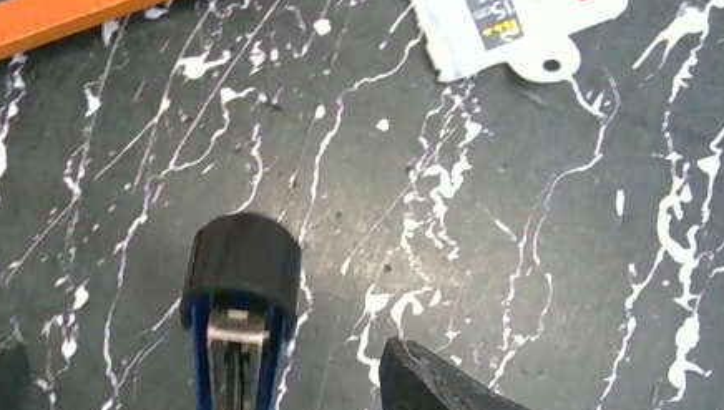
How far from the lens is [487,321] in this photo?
308 mm

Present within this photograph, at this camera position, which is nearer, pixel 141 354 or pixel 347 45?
pixel 141 354

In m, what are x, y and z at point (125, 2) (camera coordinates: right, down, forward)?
(-0.093, -0.080, 0.279)

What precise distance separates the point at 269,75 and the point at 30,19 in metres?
0.10

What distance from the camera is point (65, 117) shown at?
296 mm

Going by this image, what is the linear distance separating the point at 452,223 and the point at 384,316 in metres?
0.05

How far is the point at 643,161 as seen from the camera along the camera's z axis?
32.2 centimetres

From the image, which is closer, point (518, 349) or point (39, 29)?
point (39, 29)

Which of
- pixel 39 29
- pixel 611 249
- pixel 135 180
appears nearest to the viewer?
pixel 39 29

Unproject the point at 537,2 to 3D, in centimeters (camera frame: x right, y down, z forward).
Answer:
(6.9, -8.2, 31.9)

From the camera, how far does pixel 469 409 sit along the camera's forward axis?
0.342ft

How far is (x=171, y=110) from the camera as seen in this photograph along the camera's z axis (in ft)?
0.99

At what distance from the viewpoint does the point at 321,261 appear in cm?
30.3

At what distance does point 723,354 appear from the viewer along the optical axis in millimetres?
318

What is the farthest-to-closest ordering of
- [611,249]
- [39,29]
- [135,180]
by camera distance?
[611,249], [135,180], [39,29]

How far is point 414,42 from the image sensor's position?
1.038ft

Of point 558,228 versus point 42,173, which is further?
point 558,228

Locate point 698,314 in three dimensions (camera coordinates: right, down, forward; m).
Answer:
(0.136, 0.046, 0.319)

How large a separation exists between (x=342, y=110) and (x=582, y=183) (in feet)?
0.34

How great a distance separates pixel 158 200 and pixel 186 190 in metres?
0.01

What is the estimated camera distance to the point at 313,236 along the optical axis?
0.30 metres

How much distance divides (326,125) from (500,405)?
0.698 ft

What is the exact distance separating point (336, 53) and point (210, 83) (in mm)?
55
